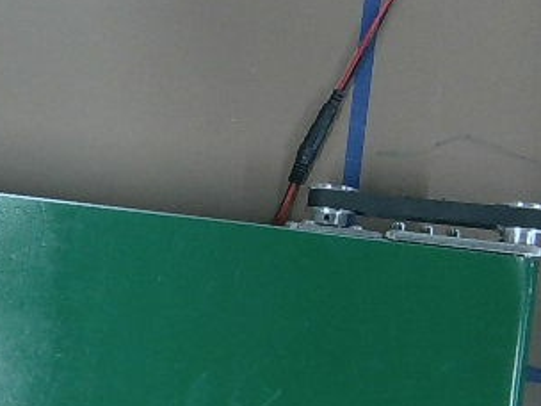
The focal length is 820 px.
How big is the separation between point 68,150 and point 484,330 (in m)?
0.256

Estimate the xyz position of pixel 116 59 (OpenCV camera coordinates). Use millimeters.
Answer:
(-92, -85, 492)

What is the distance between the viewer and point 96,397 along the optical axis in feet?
1.357

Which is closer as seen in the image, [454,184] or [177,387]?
[177,387]

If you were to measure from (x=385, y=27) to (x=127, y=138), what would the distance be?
6.53 inches

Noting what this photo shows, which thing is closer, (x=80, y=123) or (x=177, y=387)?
(x=177, y=387)

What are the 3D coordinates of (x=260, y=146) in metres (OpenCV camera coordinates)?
(-0.006, -0.033, 0.492)

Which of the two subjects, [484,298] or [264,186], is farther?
[264,186]

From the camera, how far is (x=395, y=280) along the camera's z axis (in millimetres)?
424

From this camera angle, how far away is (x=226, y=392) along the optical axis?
1.367 feet

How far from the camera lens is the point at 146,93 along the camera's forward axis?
49.1cm

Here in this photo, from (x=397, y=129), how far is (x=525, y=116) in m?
0.076

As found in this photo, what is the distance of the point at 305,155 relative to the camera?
48.7cm

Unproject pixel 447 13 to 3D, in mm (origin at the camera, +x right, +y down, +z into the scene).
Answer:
(104, -111, 506)

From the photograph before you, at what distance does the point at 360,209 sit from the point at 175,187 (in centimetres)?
11.3

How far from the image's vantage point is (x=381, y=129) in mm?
498

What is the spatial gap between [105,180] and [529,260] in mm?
240

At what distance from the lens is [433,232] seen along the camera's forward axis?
1.444ft

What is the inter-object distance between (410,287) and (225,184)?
129 mm

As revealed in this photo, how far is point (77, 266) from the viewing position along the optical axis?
418mm

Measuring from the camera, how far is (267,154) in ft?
1.615
